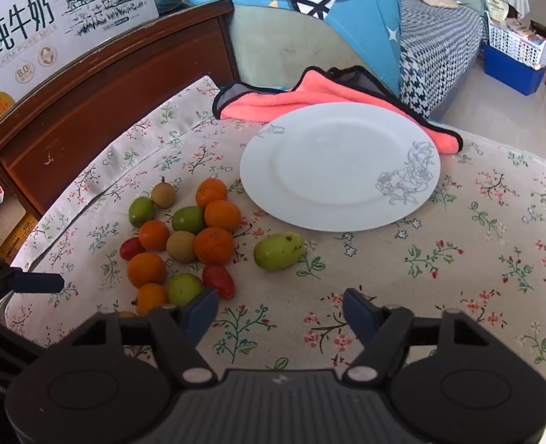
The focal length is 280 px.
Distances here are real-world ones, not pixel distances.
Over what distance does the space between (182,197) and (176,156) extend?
0.095m

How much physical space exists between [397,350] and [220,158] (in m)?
0.304

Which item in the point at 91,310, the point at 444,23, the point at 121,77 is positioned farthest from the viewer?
the point at 444,23

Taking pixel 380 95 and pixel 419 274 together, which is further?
pixel 380 95

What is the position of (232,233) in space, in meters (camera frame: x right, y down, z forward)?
(-0.035, 0.010, 0.246)

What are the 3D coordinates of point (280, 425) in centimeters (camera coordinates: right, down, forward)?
(0.1, 3.7, 4.1)

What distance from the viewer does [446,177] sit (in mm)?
248

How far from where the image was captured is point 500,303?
6.12 inches

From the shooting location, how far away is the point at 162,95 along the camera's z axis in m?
0.407

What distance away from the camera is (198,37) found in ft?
1.323

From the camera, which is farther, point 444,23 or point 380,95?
point 444,23

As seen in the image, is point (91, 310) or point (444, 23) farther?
point (444, 23)

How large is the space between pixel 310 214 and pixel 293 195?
3.1 centimetres

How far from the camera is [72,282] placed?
0.245m

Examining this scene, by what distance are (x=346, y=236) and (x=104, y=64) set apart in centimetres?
38.5

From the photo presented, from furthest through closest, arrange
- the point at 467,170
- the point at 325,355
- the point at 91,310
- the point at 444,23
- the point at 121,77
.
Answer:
1. the point at 444,23
2. the point at 121,77
3. the point at 467,170
4. the point at 91,310
5. the point at 325,355

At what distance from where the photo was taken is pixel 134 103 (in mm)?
375

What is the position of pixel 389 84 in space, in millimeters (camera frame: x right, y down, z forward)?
(171, -203, 353)

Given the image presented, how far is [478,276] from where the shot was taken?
175mm

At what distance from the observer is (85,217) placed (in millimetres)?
318

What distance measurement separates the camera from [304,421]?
4.2cm

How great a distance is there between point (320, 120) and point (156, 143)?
0.803 feet

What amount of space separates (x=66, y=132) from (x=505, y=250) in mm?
538
